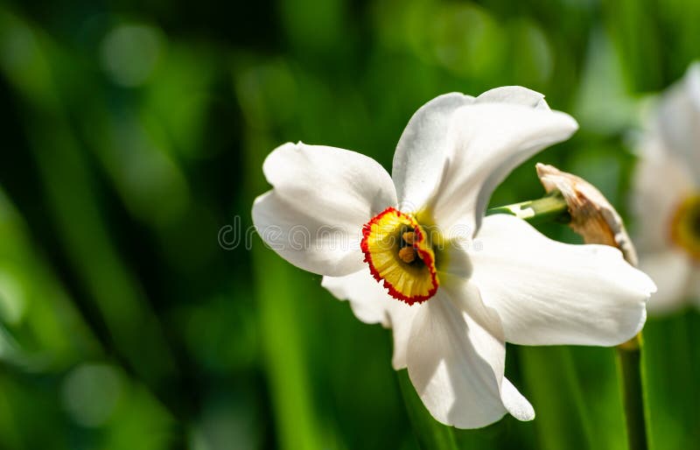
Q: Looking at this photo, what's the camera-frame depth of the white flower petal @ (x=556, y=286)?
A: 153 mm
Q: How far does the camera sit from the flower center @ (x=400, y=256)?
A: 172 mm
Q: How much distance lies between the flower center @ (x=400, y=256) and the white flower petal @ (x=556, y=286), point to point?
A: 28 mm
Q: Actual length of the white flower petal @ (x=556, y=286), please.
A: 25 mm
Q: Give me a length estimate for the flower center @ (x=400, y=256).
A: 15 mm
